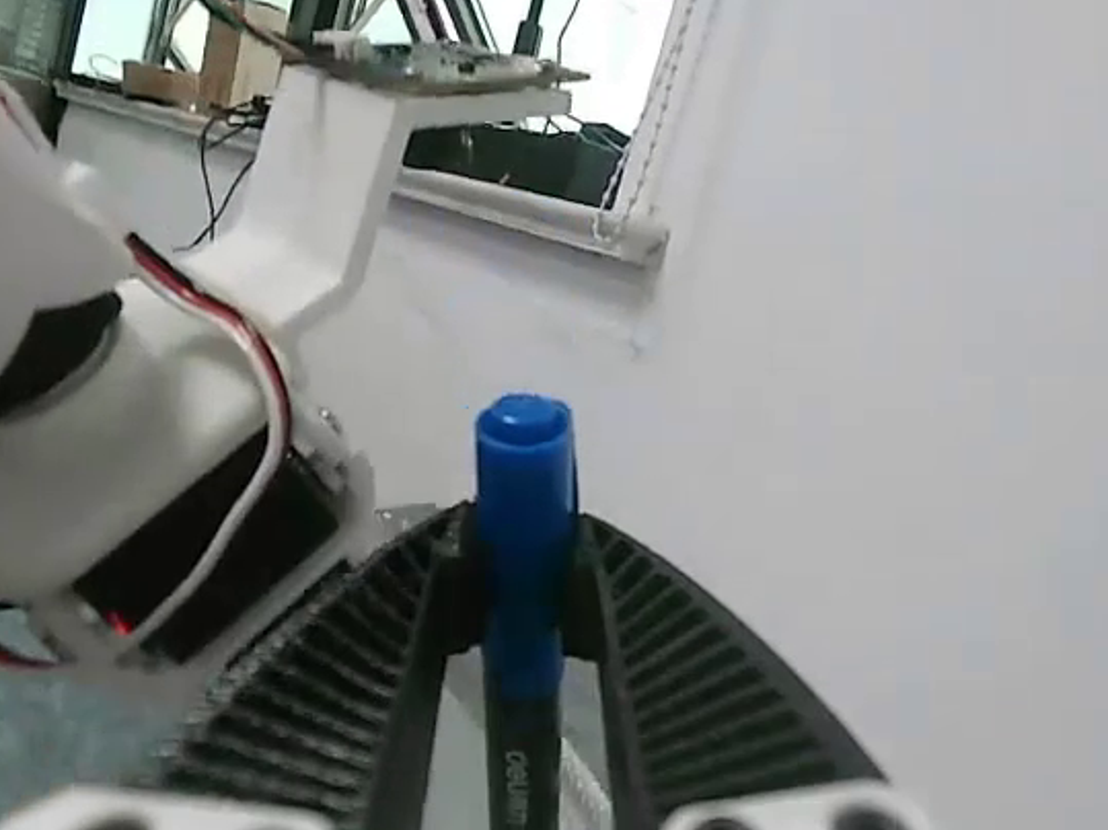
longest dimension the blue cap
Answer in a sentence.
It's about 4.2 cm long.

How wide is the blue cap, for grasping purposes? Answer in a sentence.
I'd estimate 1.2 cm.

